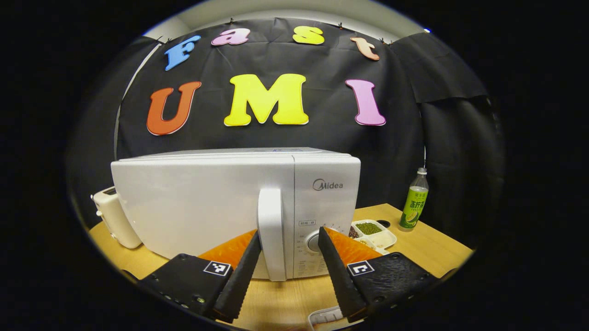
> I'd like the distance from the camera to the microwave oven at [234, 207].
Roughly 0.130 m.
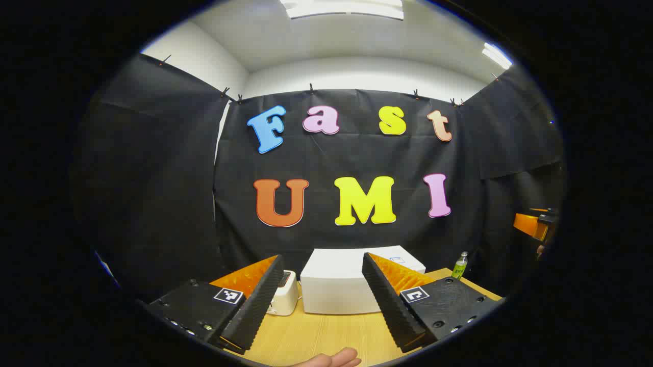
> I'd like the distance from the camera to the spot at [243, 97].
Roughly 0.958 m.
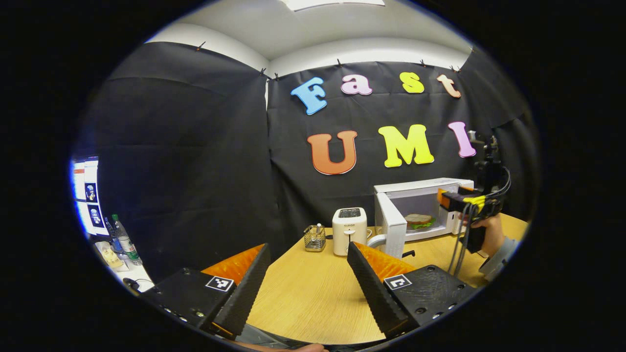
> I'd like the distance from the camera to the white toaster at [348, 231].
Roughly 0.465 m.
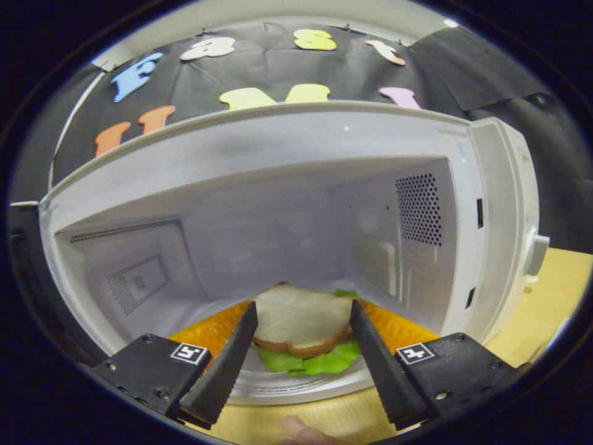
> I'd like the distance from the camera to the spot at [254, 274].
Roughly 0.380 m.
